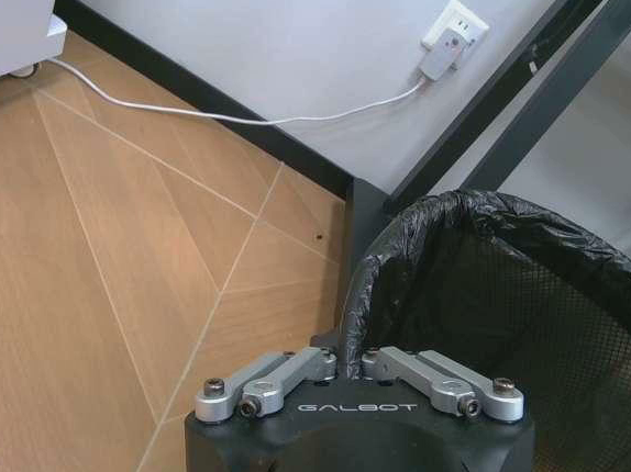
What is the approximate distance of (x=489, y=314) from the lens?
27.2cm

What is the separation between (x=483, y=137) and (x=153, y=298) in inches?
26.73

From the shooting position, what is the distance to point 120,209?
1.970ft

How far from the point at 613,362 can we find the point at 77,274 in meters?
0.511

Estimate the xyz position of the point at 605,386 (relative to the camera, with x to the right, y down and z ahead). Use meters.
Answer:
(0.172, 0.090, 0.252)

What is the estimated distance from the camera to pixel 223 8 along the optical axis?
2.613 ft

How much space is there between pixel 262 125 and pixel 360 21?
26.9cm

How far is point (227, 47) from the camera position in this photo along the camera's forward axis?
833 mm

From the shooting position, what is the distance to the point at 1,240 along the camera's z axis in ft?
1.557

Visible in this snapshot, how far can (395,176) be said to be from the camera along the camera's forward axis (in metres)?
0.930

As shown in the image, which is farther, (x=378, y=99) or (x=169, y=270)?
(x=378, y=99)

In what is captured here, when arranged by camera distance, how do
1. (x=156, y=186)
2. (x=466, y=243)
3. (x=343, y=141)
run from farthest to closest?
(x=343, y=141) > (x=156, y=186) > (x=466, y=243)

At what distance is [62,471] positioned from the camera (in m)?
0.359

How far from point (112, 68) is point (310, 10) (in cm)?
39.4

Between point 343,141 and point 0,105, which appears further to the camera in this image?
point 343,141

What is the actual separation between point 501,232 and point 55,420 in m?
0.400

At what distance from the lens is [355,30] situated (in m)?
0.784

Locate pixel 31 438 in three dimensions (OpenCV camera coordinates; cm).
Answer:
(-24.0, 17.2, 36.4)

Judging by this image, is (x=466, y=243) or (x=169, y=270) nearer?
(x=466, y=243)

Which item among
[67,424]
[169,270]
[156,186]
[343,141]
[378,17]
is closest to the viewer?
[67,424]

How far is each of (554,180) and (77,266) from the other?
0.873 m

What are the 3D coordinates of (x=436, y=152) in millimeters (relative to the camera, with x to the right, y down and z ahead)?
(211, -145, 752)

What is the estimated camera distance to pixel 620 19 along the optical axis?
500 millimetres
